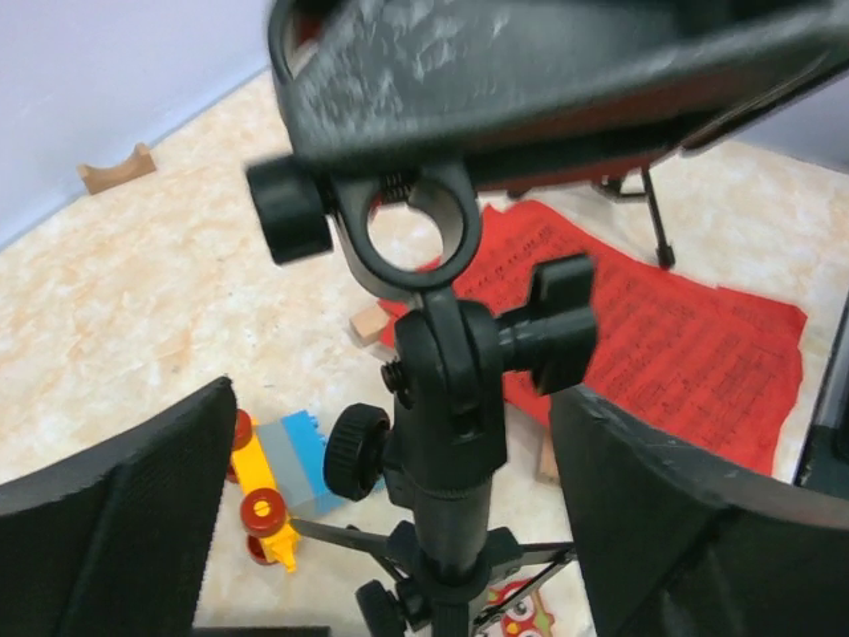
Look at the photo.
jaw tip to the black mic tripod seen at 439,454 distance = 3.9 centimeters
